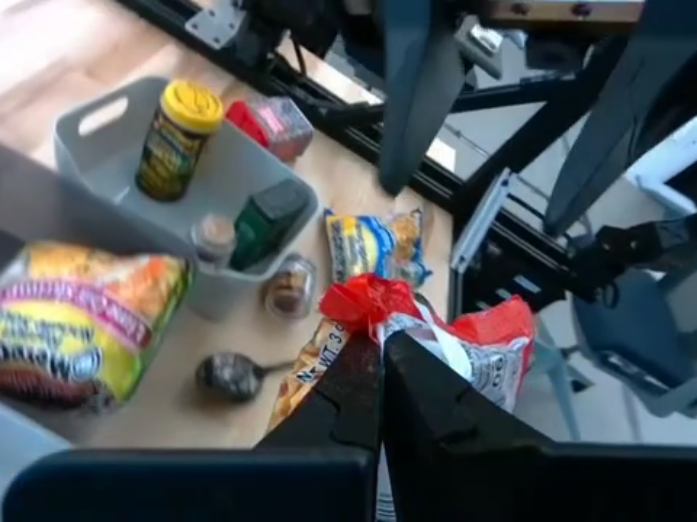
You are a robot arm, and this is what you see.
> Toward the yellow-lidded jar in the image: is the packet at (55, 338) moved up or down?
up
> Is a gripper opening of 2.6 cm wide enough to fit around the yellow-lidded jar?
nope
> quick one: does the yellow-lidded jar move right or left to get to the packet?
left
